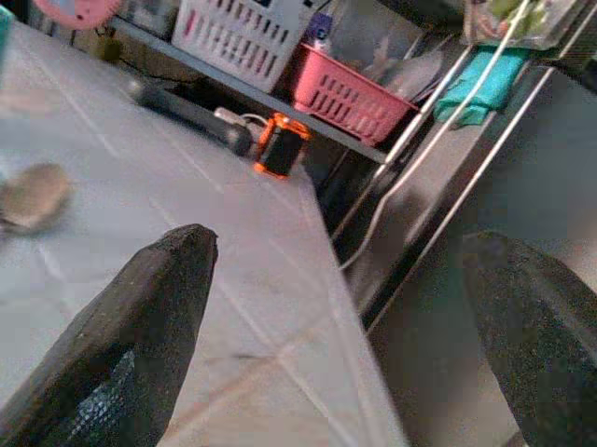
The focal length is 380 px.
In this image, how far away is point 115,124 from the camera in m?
0.478

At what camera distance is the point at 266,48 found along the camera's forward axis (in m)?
0.737

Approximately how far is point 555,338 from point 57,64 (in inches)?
27.78

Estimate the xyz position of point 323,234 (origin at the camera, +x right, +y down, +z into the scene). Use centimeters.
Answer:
(3.4, 2.2, 51.0)

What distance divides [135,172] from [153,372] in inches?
14.23

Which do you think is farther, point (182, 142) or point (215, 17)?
point (215, 17)

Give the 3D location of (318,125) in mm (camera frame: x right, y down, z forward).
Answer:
(44, -203, 816)

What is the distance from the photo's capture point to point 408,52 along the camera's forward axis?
1.076 metres

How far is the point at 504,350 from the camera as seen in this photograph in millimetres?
81

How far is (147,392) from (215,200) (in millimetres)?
377

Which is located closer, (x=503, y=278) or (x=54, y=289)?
(x=503, y=278)

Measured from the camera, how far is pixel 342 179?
1062 mm

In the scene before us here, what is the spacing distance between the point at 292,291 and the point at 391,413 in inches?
5.14

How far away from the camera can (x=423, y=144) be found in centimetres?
81.9

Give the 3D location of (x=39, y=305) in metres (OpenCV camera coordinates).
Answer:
(-0.142, 0.048, 0.204)

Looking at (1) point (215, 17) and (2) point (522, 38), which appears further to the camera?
(1) point (215, 17)

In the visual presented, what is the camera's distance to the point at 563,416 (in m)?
0.064

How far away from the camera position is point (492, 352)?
8.6 cm

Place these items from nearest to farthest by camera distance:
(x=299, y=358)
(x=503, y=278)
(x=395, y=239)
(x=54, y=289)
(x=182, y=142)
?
1. (x=503, y=278)
2. (x=54, y=289)
3. (x=299, y=358)
4. (x=182, y=142)
5. (x=395, y=239)

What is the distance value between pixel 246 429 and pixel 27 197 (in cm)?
21.0

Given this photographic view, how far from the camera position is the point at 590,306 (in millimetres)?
65

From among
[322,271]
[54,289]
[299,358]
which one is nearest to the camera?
[54,289]

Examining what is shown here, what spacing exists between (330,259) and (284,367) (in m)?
0.208
